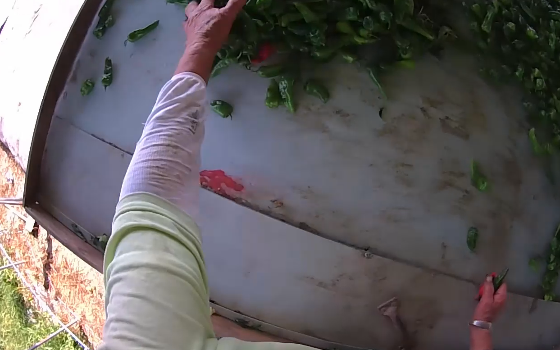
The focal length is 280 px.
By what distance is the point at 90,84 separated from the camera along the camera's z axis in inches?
17.52

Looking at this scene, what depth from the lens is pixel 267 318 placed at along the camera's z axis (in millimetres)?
444

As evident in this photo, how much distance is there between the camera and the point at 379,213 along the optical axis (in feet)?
1.42

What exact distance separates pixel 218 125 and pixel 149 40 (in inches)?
9.33

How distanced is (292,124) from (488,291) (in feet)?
1.56

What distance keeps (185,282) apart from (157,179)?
0.10m

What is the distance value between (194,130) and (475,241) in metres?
0.51

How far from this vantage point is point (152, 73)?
447mm

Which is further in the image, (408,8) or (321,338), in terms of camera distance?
(321,338)

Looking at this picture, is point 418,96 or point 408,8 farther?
point 418,96

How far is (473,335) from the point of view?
0.35 metres

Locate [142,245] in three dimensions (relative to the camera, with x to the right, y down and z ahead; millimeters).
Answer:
(-114, 59, 204)

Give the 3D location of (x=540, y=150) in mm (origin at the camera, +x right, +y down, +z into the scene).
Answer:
(557, -48, 392)

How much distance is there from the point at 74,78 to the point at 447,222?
82.7cm

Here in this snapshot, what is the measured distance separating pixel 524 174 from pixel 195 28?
2.187 feet

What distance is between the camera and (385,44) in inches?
15.46

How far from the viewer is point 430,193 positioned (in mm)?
427

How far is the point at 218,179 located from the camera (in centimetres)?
45.1

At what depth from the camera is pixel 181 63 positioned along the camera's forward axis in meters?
0.32

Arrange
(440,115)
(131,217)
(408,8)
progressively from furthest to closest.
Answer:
(440,115) → (408,8) → (131,217)

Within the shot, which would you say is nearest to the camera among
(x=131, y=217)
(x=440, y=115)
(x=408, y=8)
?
(x=131, y=217)

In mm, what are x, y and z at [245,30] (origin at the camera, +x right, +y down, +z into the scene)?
(-53, -218, 376)
